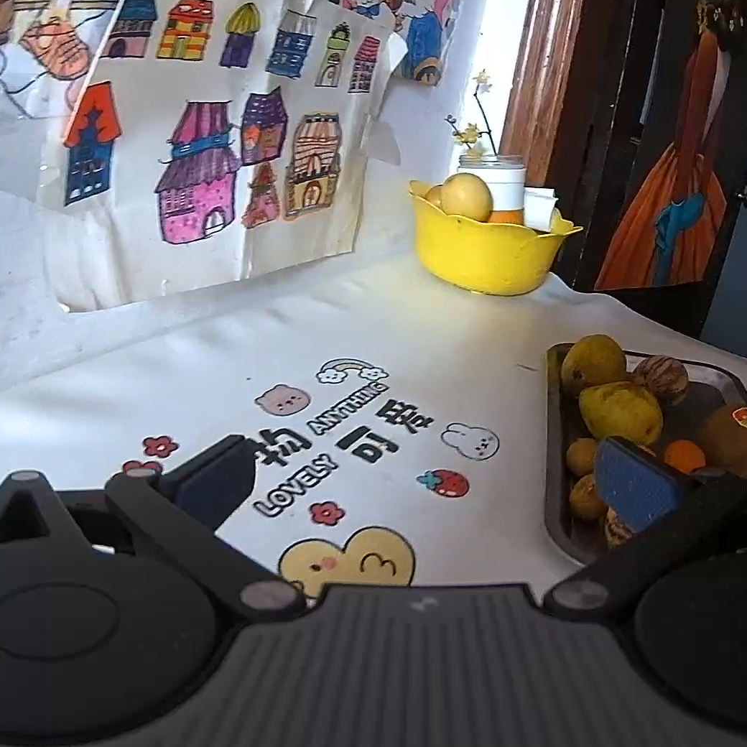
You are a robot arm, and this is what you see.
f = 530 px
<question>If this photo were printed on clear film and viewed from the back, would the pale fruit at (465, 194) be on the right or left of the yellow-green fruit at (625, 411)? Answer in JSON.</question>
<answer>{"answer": "right"}</answer>
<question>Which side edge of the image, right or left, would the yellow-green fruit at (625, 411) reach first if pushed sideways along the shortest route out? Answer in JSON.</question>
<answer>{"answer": "right"}</answer>
